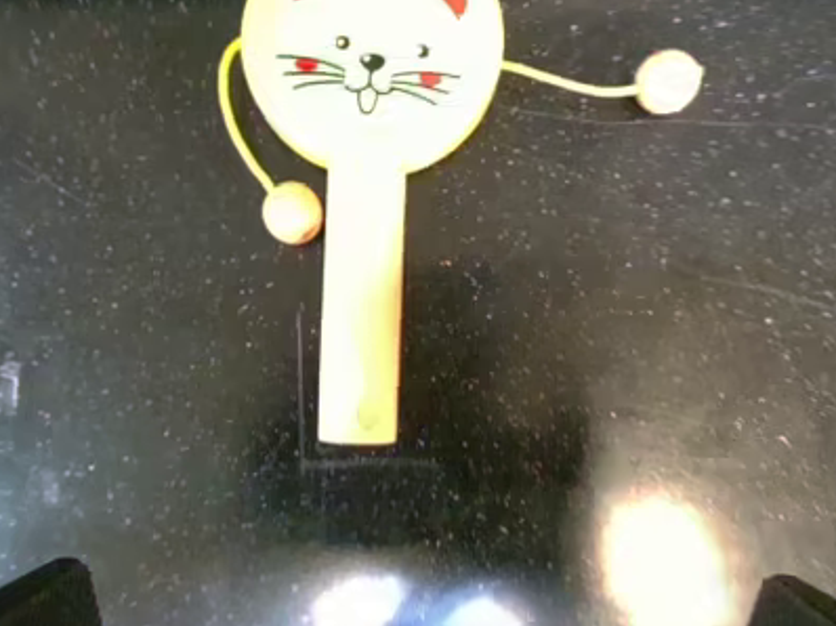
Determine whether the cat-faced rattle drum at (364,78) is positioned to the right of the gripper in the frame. No.
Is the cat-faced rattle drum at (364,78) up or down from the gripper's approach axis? up
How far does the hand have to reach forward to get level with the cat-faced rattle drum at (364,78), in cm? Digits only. 5.9
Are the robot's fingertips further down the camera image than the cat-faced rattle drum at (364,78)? Yes.
